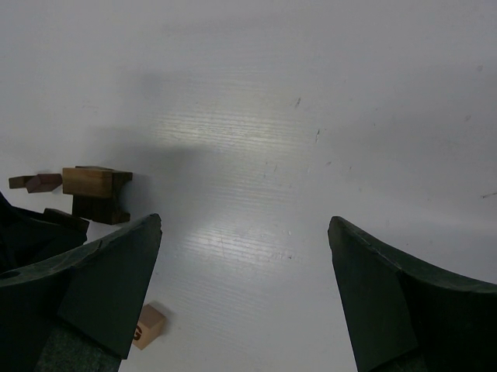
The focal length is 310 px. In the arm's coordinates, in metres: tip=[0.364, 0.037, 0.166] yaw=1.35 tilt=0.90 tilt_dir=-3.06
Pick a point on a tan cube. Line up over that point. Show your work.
Tan cube: at (152, 321)
Spot straight below the gripper: (306, 199)
Error right in the image ≈ -0.169 m
Error up in the image ≈ -0.142 m
Image right, in the arm's axes = (cos(yaw), sin(yaw)) = (cos(1.35), sin(1.35)) = (0.219, 0.976)
Image up, in the arm's axes = (-sin(yaw), cos(yaw)) = (-0.976, 0.219)
Move = error right × image right + error up × image up = -0.169 × (0.219, 0.976) + (-0.142) × (-0.976, 0.219) = (0.102, -0.196) m
Target = tip + move = (0.364, 0.037) + (0.102, -0.196) = (0.466, -0.159) m
Distance to move = √(0.102² + (-0.196)²) = 0.221 m
Already lined up (within 0.02 m)? 0.221 ≥ 0.02, so no
